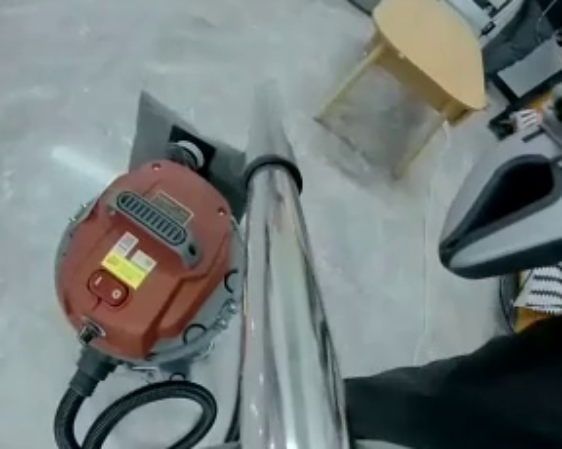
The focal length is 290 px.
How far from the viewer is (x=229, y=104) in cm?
111.7

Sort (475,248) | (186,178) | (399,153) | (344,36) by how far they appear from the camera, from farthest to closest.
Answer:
(344,36), (399,153), (186,178), (475,248)

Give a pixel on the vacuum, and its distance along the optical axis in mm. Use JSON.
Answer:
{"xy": [147, 262], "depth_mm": 378}

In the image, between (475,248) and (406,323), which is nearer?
(475,248)

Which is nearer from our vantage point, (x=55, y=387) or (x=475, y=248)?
(x=475, y=248)

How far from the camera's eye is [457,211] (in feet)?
0.602

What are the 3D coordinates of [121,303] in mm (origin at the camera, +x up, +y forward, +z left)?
(-95, 350, 209)

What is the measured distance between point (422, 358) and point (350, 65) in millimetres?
1461

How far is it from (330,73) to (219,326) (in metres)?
1.372

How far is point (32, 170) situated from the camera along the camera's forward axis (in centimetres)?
77.3

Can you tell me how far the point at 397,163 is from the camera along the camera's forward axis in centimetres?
131.5

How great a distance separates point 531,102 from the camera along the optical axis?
5.418 feet

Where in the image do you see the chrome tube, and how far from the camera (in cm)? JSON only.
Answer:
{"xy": [287, 369], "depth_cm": 8.5}

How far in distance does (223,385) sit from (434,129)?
3.760 feet

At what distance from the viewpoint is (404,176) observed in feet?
4.249

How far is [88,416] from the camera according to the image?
1.822 ft

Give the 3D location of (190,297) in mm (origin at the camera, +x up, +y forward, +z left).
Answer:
(-100, 400, 130)

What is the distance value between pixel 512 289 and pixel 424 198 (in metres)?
0.712

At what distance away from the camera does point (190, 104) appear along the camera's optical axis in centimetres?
105.7
